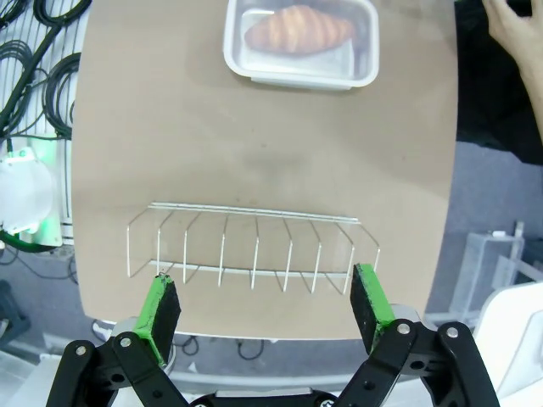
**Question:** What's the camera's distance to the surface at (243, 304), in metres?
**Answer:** 0.449 m

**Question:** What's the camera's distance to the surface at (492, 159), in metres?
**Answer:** 1.358 m

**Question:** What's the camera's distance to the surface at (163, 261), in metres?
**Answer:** 0.435 m

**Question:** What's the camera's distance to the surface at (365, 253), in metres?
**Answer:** 0.443 m

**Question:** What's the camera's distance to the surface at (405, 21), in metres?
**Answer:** 0.396 m

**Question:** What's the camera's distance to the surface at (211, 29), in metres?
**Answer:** 0.391 m

